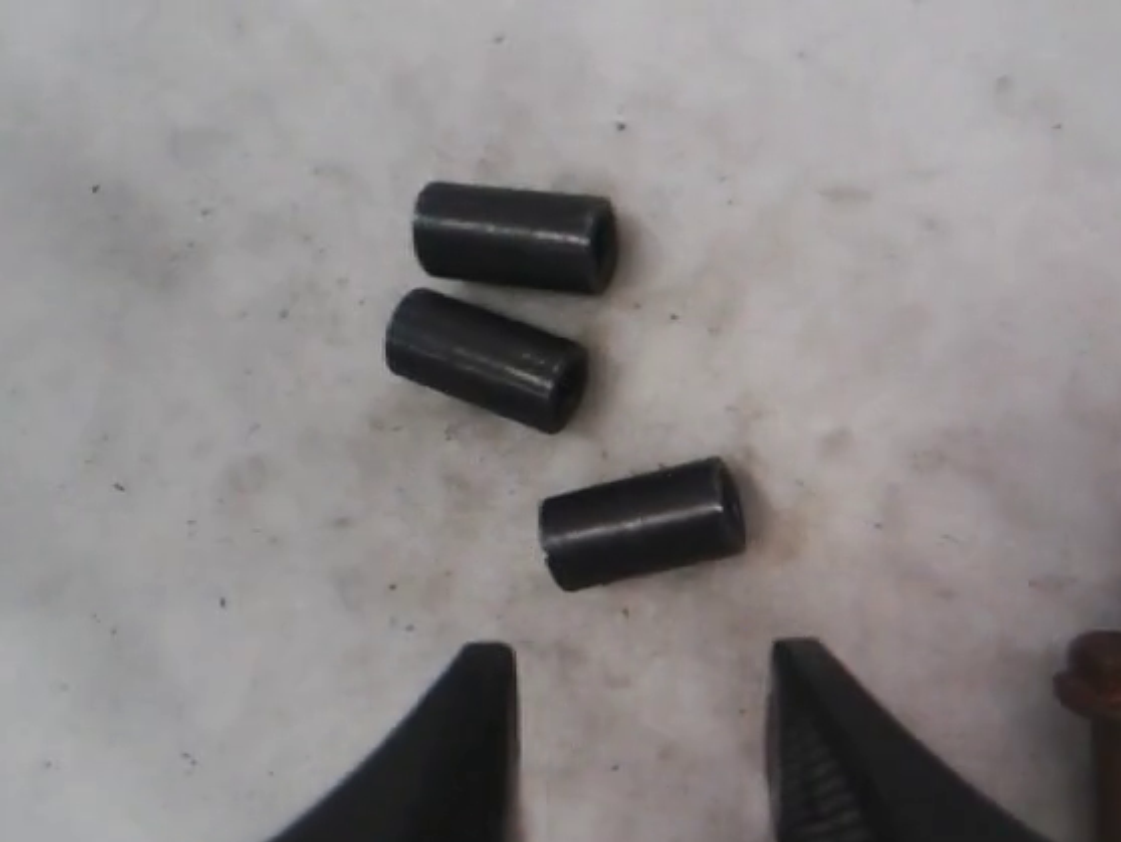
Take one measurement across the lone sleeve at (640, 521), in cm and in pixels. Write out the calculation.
True size: about 1.7 cm
Edges: (629, 476), (653, 574)
Size in the image = sqrt((653 - 629)^2 + (574 - 476)^2) = 101 px
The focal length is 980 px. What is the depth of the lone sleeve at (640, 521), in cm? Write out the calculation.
Distance from the camera = focal length * true size / size in the image = 980 * 1.7 / 101 = 16.5 cm
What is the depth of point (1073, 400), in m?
0.17
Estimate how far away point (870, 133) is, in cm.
17.1
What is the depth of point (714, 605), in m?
0.18
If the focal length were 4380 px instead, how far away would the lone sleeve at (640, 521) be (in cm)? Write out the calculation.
Distance from the camera = focal length * true size / size in the image = 4380 * 1.7 / 101 = 73.7 cm
